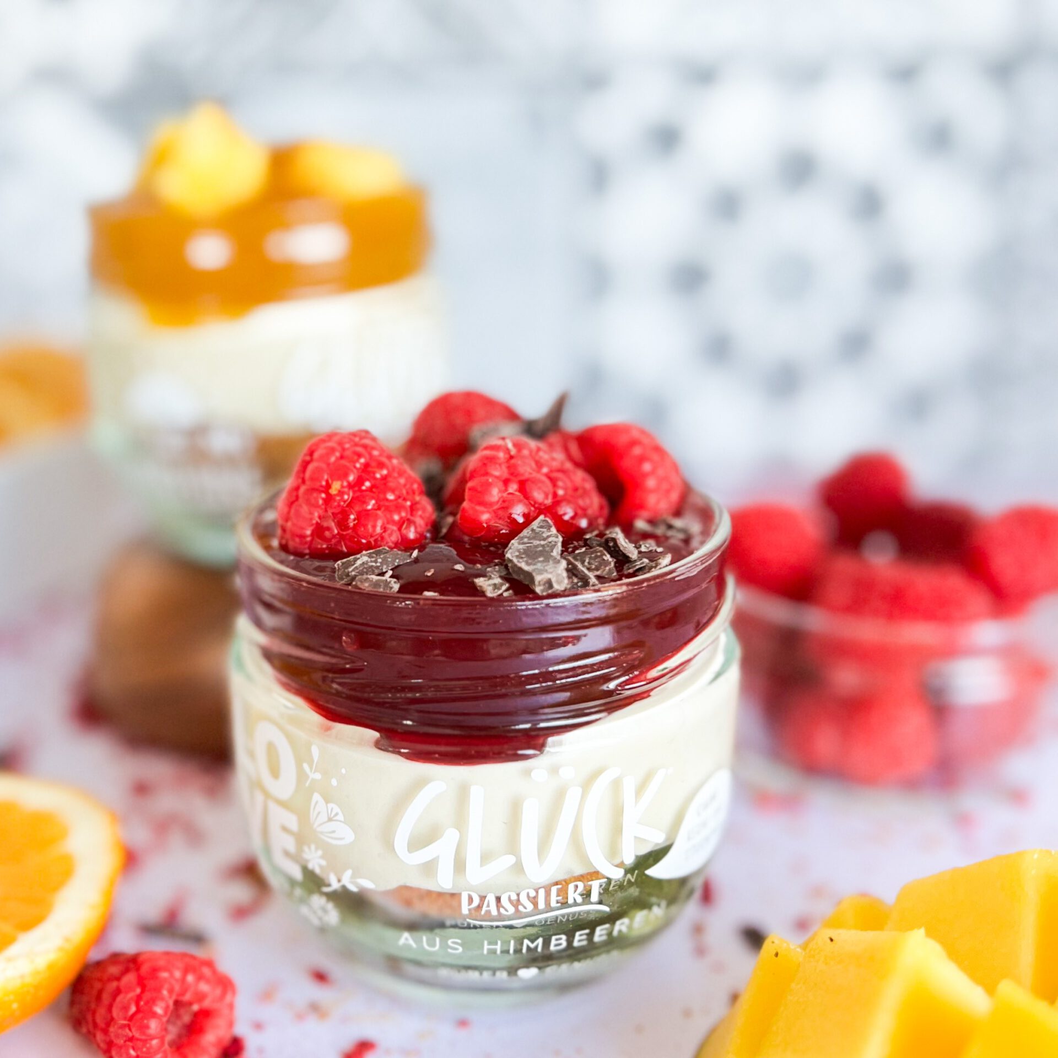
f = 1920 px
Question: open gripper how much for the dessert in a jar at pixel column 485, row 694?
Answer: About 78 millimeters across.

